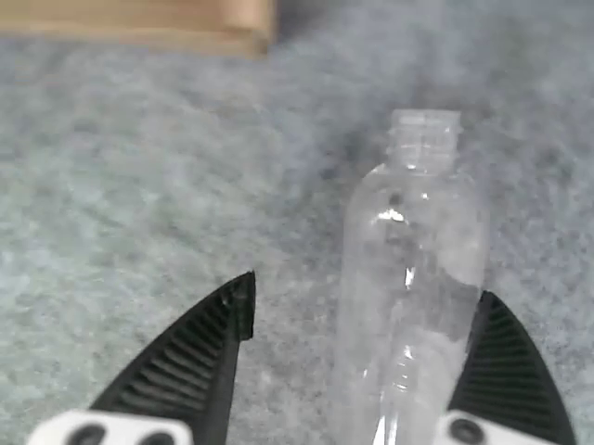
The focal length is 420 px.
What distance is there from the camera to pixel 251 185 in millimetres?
144

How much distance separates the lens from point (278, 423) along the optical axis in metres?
0.175

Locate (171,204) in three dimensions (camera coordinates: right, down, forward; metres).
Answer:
(-0.042, -0.005, 0.145)

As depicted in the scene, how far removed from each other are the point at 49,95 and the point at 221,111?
5.4 cm

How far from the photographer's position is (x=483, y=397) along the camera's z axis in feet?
0.276

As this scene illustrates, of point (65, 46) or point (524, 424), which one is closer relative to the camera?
point (524, 424)

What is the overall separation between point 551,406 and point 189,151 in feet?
0.389

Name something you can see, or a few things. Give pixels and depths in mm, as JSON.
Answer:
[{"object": "open bottle", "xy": [413, 241], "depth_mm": 146}]

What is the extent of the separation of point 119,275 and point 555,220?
0.157 meters

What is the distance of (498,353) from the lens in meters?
0.096

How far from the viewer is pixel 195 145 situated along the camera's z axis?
0.458 ft

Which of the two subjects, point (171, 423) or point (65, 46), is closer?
point (171, 423)

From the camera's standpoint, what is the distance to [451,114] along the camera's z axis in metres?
0.139

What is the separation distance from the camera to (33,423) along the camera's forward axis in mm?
172

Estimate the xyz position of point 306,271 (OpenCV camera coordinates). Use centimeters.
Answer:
(0.5, 1.9, 15.4)

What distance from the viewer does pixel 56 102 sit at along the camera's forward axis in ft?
0.444
